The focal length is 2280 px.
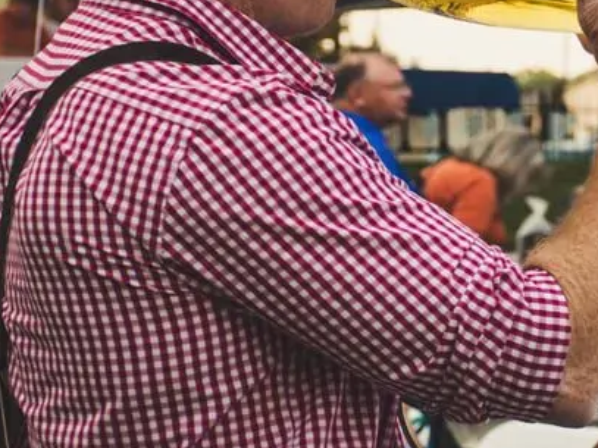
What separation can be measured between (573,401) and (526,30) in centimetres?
68

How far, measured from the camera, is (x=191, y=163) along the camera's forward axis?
1809 mm

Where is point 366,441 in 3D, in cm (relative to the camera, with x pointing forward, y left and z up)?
(191, -6, -18)

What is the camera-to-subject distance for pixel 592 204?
6.23ft

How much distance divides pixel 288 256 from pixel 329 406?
0.51ft

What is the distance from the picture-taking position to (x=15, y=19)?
507 inches

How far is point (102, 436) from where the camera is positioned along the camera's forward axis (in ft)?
6.21

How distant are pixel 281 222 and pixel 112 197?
140 millimetres

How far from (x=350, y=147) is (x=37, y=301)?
29cm

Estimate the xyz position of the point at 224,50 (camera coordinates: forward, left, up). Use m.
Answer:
(1.94, 0.06, 0.15)

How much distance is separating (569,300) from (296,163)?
0.25 metres

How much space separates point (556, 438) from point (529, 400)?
4784 millimetres

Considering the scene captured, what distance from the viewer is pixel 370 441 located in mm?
1916

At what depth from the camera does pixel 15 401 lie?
2000 mm

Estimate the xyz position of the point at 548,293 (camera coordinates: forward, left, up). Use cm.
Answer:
(183, -20, -6)

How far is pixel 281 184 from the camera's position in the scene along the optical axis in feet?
5.91

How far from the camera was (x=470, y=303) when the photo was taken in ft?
5.92

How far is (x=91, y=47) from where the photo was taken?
76.8 inches
